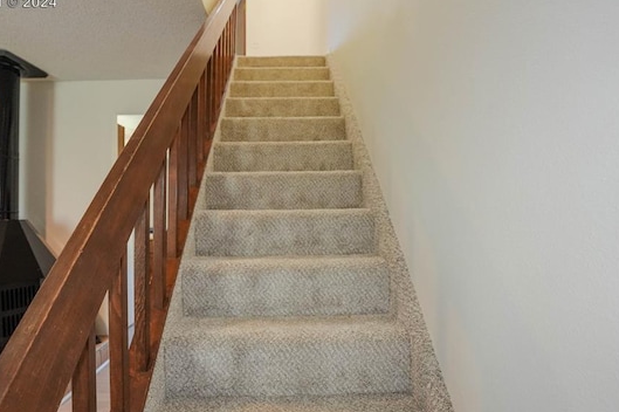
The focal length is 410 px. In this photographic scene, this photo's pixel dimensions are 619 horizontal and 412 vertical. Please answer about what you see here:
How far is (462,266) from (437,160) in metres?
0.32

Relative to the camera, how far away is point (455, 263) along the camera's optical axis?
105 cm

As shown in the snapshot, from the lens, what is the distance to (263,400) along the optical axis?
3.85ft

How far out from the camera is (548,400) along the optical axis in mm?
704

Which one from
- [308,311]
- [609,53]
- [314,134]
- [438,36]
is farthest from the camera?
[314,134]

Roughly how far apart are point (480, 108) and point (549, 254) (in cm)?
38

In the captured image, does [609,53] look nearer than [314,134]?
Yes

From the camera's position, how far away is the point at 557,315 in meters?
0.67

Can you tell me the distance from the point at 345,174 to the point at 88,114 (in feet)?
9.33

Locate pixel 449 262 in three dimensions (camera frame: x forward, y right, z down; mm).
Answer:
(1078, 363, 149)

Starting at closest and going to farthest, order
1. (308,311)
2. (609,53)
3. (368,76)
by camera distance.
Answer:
(609,53)
(308,311)
(368,76)

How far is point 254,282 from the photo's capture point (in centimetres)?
143

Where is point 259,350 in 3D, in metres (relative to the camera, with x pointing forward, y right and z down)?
(1.21, -0.15, 0.44)

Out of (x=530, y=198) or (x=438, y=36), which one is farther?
(x=438, y=36)

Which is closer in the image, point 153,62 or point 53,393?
point 53,393

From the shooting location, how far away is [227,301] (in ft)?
4.66

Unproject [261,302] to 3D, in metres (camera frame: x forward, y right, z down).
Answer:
(1.43, -0.17, 0.34)

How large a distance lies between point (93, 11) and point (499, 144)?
2347 mm

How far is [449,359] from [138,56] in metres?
3.01

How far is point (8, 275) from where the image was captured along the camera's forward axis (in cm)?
278

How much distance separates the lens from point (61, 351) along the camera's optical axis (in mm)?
625

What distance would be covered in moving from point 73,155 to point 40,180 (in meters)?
0.38

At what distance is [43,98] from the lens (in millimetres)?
3592
